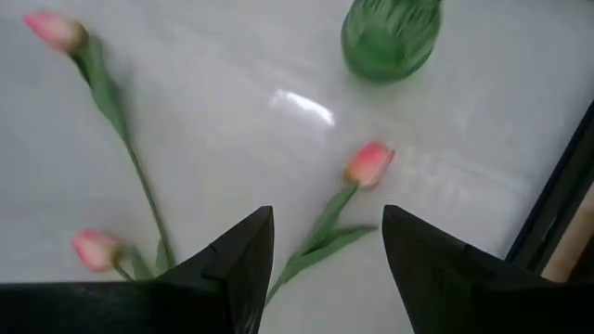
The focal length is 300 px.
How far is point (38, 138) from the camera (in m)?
0.33
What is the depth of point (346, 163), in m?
0.29
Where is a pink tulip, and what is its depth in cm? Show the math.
Pixel: (366, 168)
Edges: (355, 155), (383, 172)
Size in pixels = sqrt((383 - 355)^2 + (172 - 155)^2) = 33 px
True size ≈ 2.9 cm
Distance = focal length * true size / size in pixels = 300 * 2.9 / 33 = 26.4 cm
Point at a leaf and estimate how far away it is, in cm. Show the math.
Pixel: (327, 219)
Edges: (304, 253), (352, 182)
Size in pixels = sqrt((352 - 304)^2 + (253 - 182)^2) = 86 px
True size ≈ 8.1 cm
Distance = focal length * true size / size in pixels = 300 * 8.1 / 86 = 28.3 cm
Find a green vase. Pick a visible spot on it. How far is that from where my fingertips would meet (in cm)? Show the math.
Where the fingertips would meet: pixel (328, 220), depth ≈ 10.9 cm
Green vase: pixel (391, 27), depth ≈ 19.8 cm
Forward = object depth - fingertip depth = 19.8 - 10.9 = 8.9 cm
Right of the fingertips ≈ 5.0 cm
Down from the fingertips ≈ -11.2 cm
Total distance = sqrt(forward^2 + right^2 + down^2) = sqrt(8.9^2 + 5.0^2 + (-11.2)^2) = 15.2 cm
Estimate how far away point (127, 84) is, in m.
0.32
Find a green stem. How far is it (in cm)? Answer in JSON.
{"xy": [131, 149], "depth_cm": 31.2}
